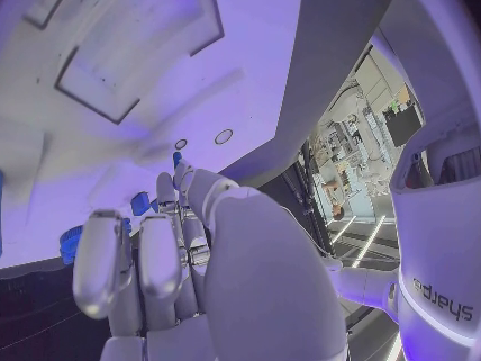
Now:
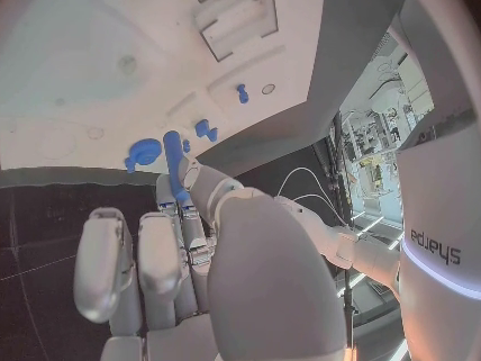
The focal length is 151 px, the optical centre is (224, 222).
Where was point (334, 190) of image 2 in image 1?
[309, 215]
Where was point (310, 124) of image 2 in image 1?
[279, 157]
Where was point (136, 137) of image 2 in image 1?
[62, 230]
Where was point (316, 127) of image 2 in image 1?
[286, 158]
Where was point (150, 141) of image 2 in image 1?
[80, 230]
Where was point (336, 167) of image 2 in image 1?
[308, 191]
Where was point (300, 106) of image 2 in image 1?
[266, 144]
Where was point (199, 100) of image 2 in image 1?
[125, 175]
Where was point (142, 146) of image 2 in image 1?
[72, 239]
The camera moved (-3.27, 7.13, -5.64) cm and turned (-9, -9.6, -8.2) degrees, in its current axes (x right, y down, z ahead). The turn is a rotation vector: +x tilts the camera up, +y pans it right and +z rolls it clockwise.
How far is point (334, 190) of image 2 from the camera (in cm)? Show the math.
Same point in image 1: (309, 215)
Lens distortion: too large to triangulate
Depth by eye: about 64.9 cm
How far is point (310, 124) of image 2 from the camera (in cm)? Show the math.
Same point in image 1: (279, 157)
Lens distortion: too large to triangulate
Depth by eye: about 39.6 cm
